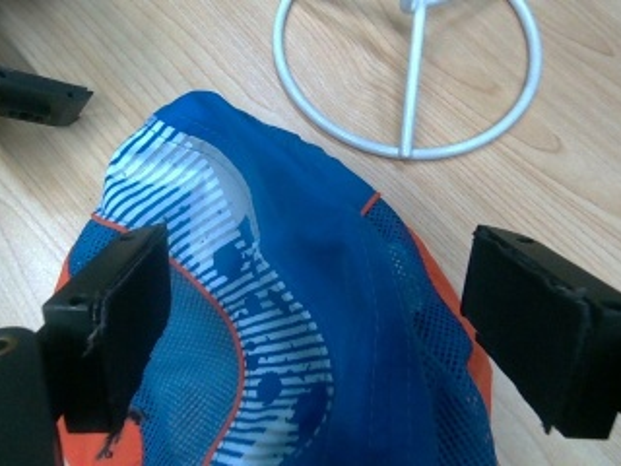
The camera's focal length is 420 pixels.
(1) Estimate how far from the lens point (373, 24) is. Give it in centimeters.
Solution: 22.9 centimeters.
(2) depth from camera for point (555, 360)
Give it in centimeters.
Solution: 7.4 centimeters.
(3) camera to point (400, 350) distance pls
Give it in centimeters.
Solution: 9.7 centimeters.
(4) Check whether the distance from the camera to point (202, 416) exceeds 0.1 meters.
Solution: Yes.
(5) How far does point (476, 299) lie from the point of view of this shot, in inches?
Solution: 3.8 inches.
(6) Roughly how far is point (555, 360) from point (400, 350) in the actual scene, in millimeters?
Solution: 31 millimeters.
